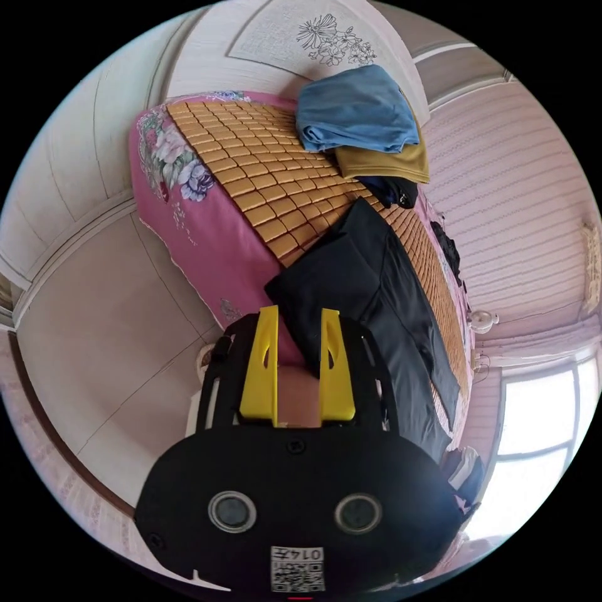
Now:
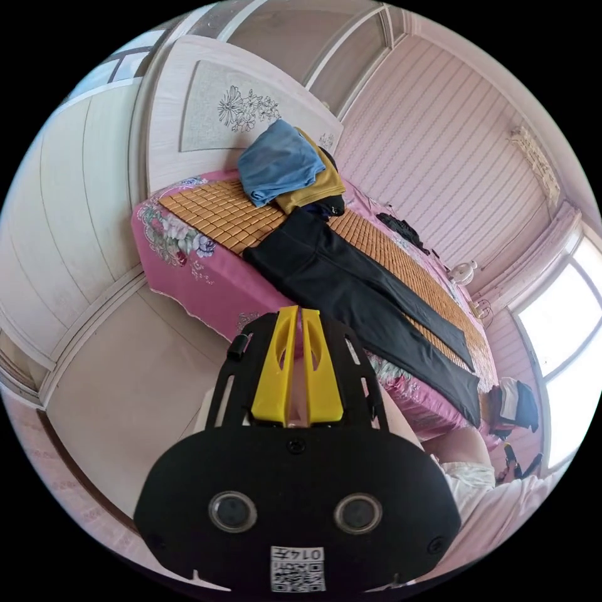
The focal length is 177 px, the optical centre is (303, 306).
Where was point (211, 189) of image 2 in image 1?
[250, 108]
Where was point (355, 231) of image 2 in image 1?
[411, 233]
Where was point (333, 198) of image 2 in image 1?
[408, 184]
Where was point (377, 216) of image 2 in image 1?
[431, 223]
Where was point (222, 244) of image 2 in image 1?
[223, 187]
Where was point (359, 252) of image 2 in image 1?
[409, 263]
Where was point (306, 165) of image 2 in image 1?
[396, 126]
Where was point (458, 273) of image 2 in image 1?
[477, 319]
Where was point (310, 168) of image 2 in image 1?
[400, 132]
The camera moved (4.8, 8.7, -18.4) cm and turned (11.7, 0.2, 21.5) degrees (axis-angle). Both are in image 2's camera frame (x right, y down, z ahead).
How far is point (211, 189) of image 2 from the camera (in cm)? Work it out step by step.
In image 1: (250, 108)
Lens distortion: too large to triangulate
Depth ≈ 54.5 cm
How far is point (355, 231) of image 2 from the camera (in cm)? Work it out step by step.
In image 1: (411, 233)
Lens distortion: too large to triangulate
Depth ≈ 86.3 cm
